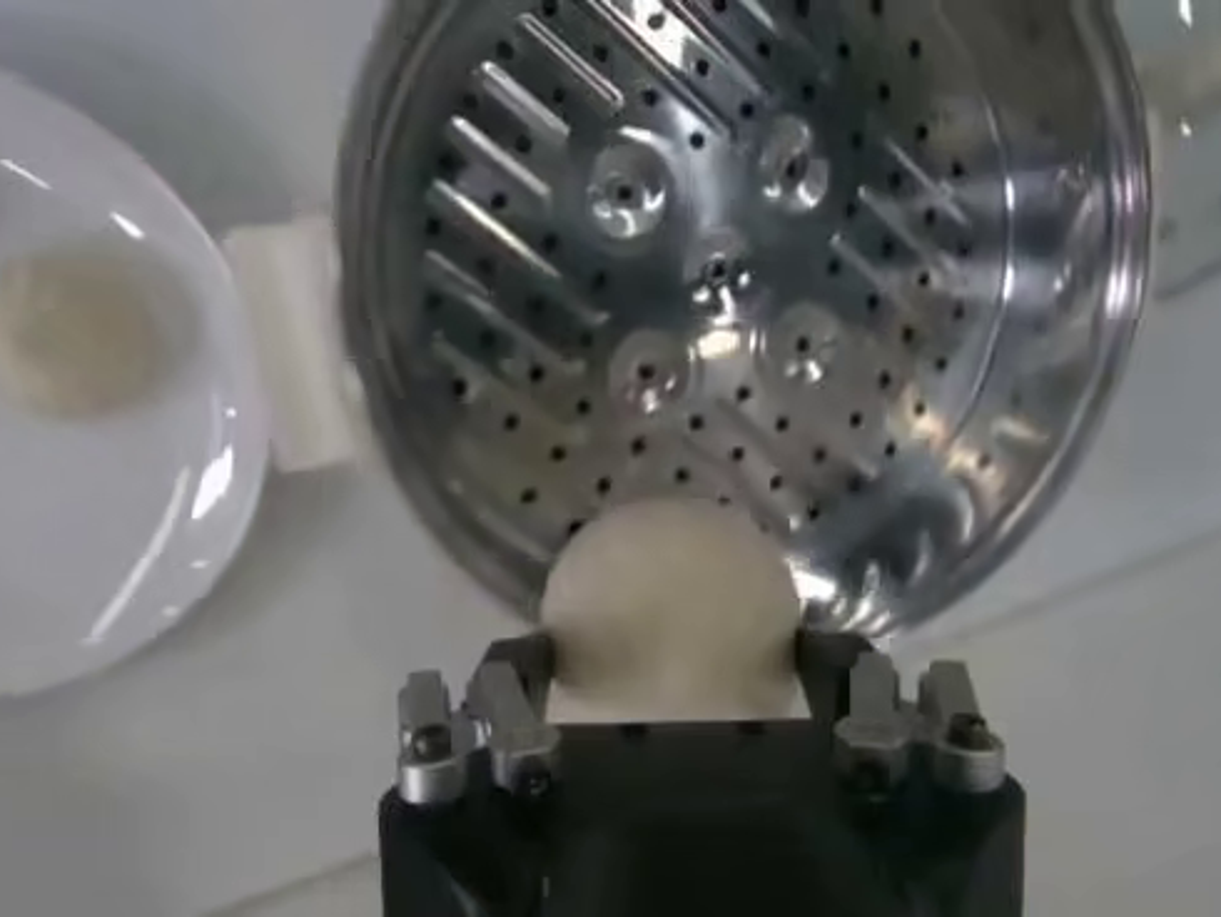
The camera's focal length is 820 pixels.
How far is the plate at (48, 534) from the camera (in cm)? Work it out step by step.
Real span ≈ 29.7 cm
Edges: (61, 105), (61, 681)
Span in pixels = 681 - 105 = 576 px
Distance = focal length * real span / span in pixels = 820 * 29.7 / 576 = 42.3 cm
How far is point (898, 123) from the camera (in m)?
0.352
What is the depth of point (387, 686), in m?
0.512
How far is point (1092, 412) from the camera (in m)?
0.328
